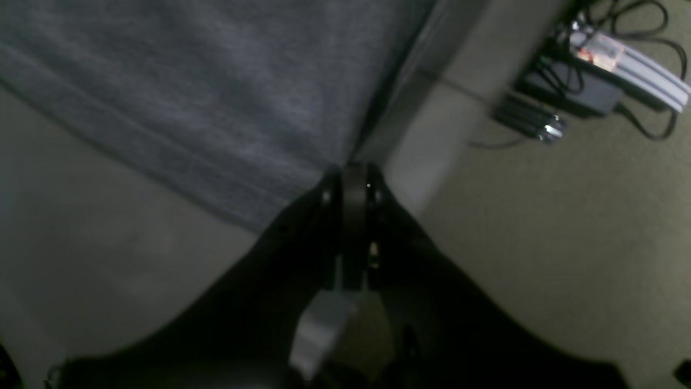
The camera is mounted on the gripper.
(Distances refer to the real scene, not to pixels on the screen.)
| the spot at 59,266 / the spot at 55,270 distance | 0.7cm. |
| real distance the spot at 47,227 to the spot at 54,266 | 3.4cm. |
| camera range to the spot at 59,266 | 21.4cm. |
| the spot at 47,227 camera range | 20.2cm. |
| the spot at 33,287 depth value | 22.9cm. |
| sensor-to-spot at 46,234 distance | 20.5cm. |
